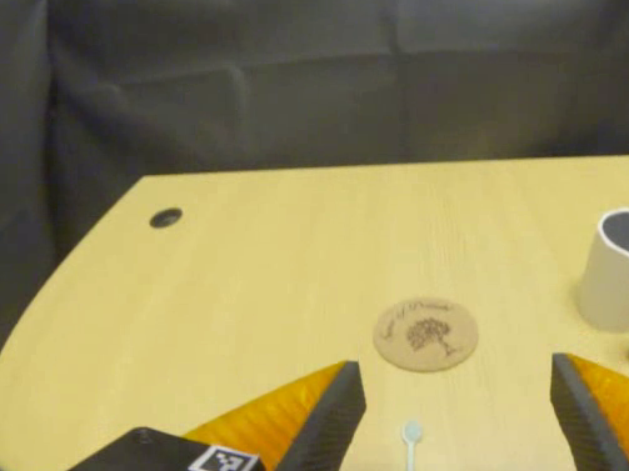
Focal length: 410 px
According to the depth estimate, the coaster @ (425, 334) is 0.345 m from the camera.
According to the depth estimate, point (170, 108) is 0.929 m from the camera.
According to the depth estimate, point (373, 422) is 0.281 m from the camera.
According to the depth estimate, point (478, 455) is 0.234 m from the camera.
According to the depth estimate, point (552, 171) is 0.577 m from the camera.
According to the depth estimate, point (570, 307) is 0.328 m from the camera.
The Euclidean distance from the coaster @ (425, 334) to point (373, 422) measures 0.110 m.
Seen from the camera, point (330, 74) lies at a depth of 0.766 m.
